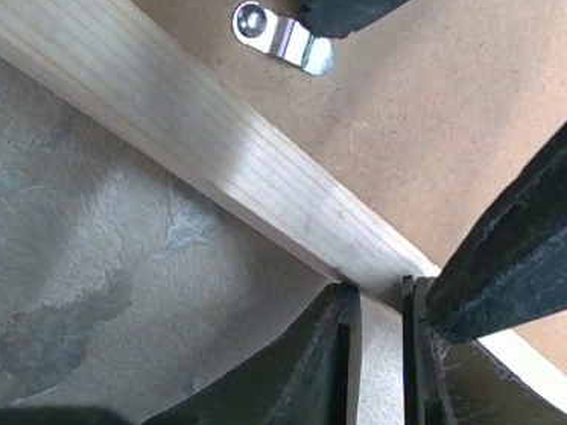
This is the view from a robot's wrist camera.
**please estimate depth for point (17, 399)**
About 0.123 m

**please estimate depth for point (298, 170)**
About 0.121 m

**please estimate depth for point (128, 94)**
About 0.100 m

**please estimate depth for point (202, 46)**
About 0.117 m

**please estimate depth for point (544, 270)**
About 0.071 m

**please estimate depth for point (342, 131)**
About 0.139 m

